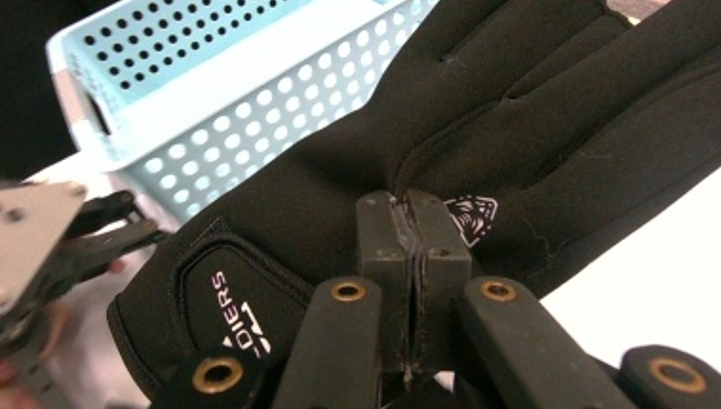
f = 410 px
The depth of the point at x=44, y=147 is 70.8 cm.
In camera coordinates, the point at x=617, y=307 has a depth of 20.7 cm.
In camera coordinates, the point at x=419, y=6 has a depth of 27.1 cm.
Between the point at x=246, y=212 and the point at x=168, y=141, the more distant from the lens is the point at x=168, y=141.
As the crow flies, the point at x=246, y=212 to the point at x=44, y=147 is 75.5 cm.
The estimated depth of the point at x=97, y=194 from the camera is 32.7 cm.
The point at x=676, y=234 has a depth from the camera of 22.2 cm.
